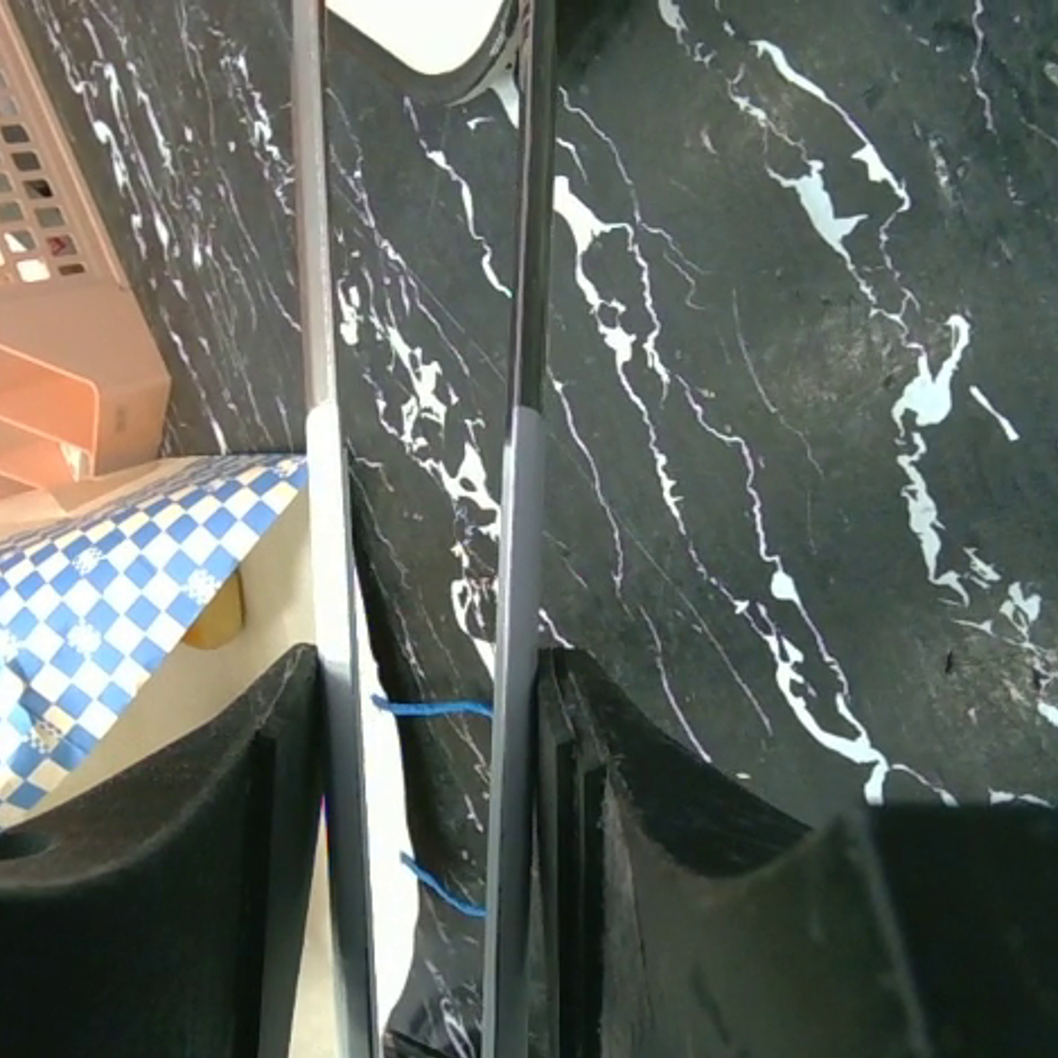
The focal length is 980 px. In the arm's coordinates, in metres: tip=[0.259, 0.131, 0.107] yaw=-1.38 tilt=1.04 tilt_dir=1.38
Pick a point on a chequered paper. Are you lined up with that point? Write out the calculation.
Chequered paper: at (53, 614)
Where the gripper would land if lowered vertically: (842, 504)
Gap right in the picture ≈ -0.264 m
Gap up in the picture ≈ -0.137 m
Picture right, in the arm's axes = (cos(yaw), sin(yaw)) = (cos(-1.38), sin(-1.38)) = (0.190, -0.982)
Picture up, in the arm's axes = (-sin(yaw), cos(yaw)) = (0.982, 0.190)
Move = gap right · picture right + gap up · picture up = -0.264 · (0.190, -0.982) + (-0.137) · (0.982, 0.190) = (-0.185, 0.233) m
Target = tip + move = (0.259, 0.131) + (-0.185, 0.233) = (0.074, 0.364) m
Length of the move = √((-0.185)² + 0.233²) = 0.298 m
Lined up (within 0.02 m)? 0.298 ≥ 0.02, so no
